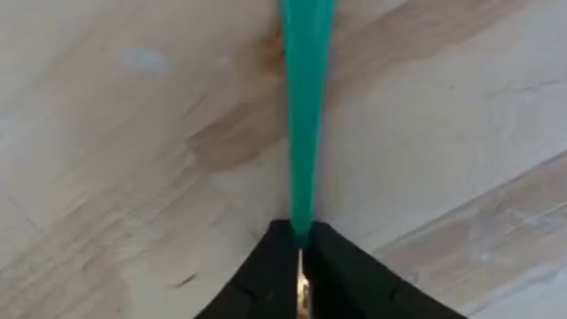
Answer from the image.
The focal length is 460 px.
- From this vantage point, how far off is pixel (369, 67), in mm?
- Approx. 100 mm
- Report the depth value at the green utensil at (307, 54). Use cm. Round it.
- Approx. 10 cm
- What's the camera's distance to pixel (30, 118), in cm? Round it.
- Approx. 10 cm
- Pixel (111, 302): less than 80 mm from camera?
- Nope
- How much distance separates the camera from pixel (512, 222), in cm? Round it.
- Approx. 12 cm
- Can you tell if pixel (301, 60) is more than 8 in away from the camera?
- Nope
